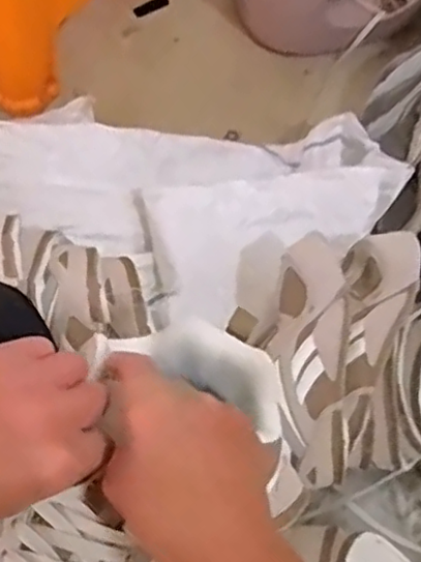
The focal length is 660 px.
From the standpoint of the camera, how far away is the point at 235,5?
1077 millimetres

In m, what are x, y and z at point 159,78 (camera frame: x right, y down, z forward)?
(-0.087, -0.304, 1.103)

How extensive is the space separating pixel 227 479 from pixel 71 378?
0.084m

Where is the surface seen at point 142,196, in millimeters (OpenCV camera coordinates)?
(-81, -91, 777)

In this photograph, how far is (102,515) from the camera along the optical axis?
0.312 m

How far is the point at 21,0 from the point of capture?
837mm

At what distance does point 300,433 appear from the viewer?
60.9cm

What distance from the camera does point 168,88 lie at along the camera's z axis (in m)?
1.126

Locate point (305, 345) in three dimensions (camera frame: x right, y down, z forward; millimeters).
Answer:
(89, 66, 646)

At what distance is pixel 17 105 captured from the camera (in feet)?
3.068

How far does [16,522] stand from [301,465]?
369 millimetres

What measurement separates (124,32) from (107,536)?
0.905 meters

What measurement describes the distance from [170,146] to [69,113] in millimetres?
153

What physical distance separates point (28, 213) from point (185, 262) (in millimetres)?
183

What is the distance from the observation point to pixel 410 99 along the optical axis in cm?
91.2

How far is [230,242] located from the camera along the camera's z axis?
30.20 inches

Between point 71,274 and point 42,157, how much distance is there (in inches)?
7.69

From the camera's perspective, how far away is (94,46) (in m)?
1.071
